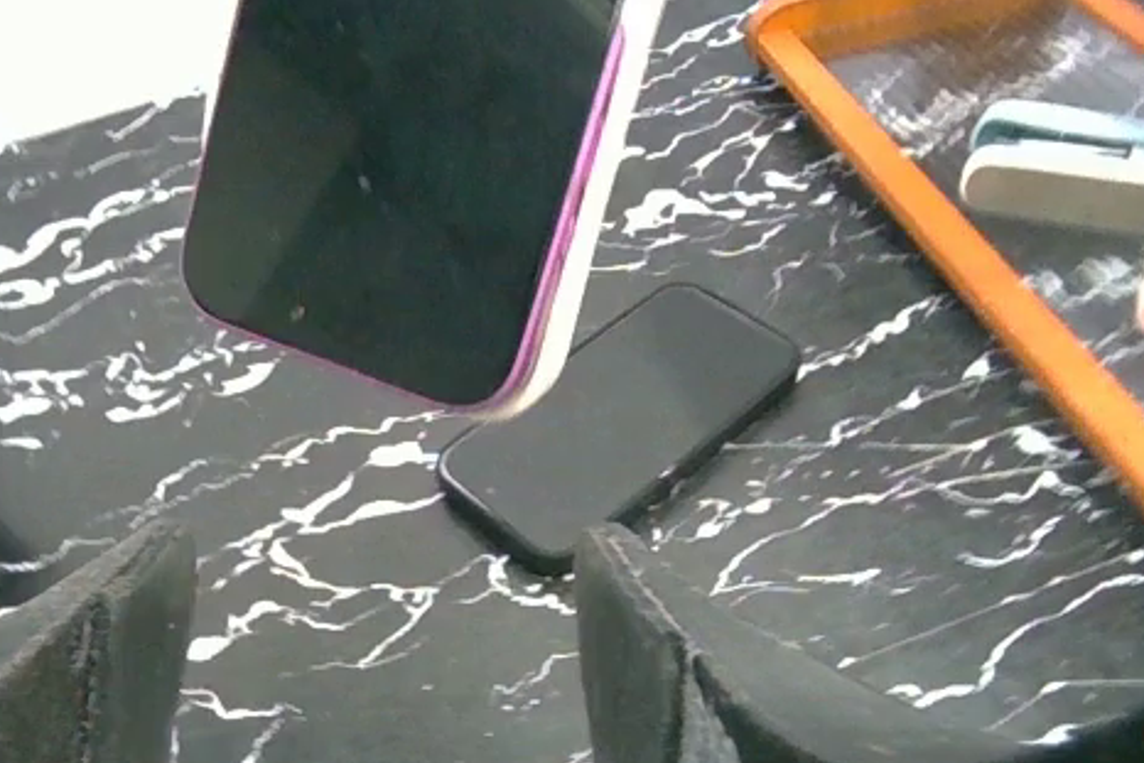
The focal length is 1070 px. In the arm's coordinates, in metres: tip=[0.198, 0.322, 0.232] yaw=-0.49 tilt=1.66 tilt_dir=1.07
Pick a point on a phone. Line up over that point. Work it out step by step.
Phone: pixel (683, 369)
Where the gripper would land: below the picture
Offset right in the picture ≈ 0.084 m
Offset up in the picture ≈ 0.232 m
Picture right, in the arm's axes = (cos(yaw), sin(yaw)) = (cos(-0.49), sin(-0.49)) = (0.882, -0.471)
Picture up, in the arm's axes = (-sin(yaw), cos(yaw)) = (0.471, 0.882)
Move = offset right × picture right + offset up × picture up = 0.084 × (0.882, -0.471) + 0.232 × (0.471, 0.882) = (0.183, 0.165) m
Target = tip + move = (0.198, 0.322) + (0.183, 0.165) = (0.381, 0.487) m
Length of the move = √(0.183² + 0.165²) = 0.246 m
Lined up to begin with (within 0.02 m)? 0.246 ≥ 0.02, so no
